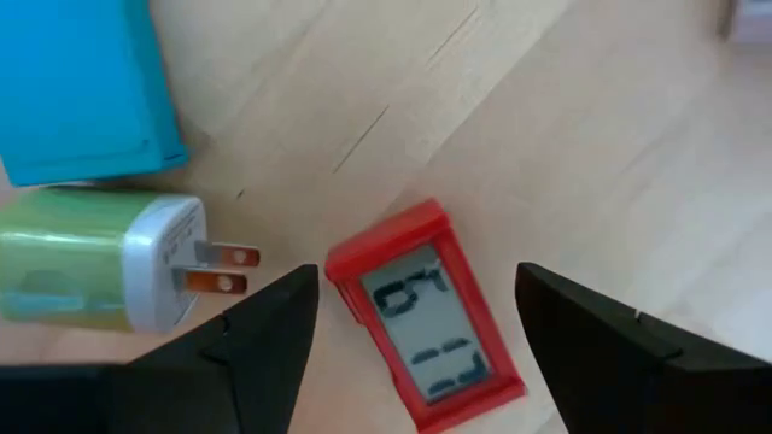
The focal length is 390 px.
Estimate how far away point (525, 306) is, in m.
0.100
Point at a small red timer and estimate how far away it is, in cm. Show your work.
Pixel: (425, 316)
Endpoints: (375, 342), (482, 294)
Size in the image = sqrt((482 - 375)^2 + (342 - 294)^2) = 117 px
Real size: about 3.3 cm
Distance from the camera = focal length * real size / size in the image = 390 * 3.3 / 117 = 11.0 cm
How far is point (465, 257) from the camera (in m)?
0.107
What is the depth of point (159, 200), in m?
0.094
